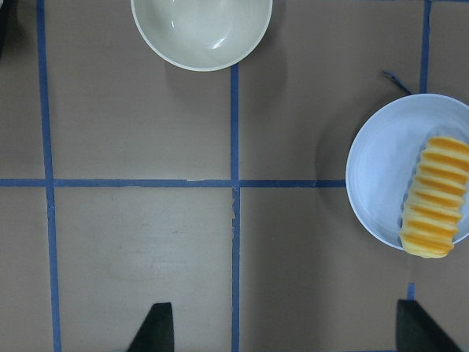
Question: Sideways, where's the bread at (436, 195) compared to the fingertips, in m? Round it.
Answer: Right by 0.20 meters

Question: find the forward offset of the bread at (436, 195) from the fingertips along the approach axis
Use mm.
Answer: 280 millimeters

